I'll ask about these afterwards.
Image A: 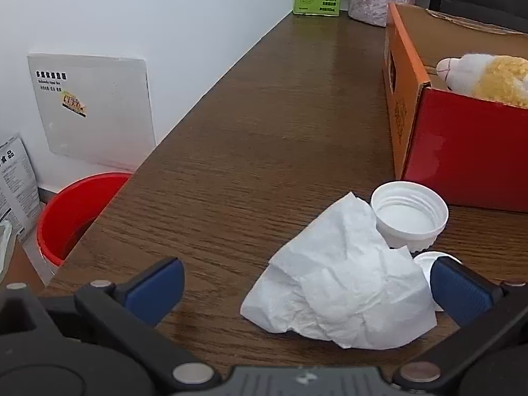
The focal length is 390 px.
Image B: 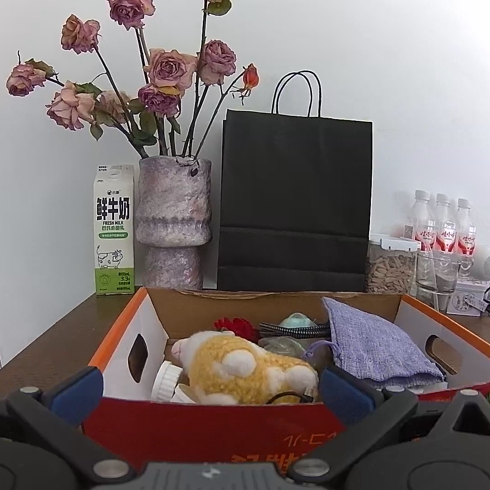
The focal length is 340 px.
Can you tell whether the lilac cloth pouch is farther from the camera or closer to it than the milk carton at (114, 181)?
closer

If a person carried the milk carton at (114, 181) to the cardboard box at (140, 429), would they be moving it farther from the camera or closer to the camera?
closer

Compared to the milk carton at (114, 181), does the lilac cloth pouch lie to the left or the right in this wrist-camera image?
right

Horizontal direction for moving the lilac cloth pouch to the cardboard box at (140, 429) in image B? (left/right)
left

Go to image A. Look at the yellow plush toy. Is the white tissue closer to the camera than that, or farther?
closer

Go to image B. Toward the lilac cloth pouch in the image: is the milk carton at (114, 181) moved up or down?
down

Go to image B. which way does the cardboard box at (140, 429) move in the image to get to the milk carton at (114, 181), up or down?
up

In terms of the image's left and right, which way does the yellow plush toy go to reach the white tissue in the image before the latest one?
left

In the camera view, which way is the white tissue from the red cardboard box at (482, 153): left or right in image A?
left

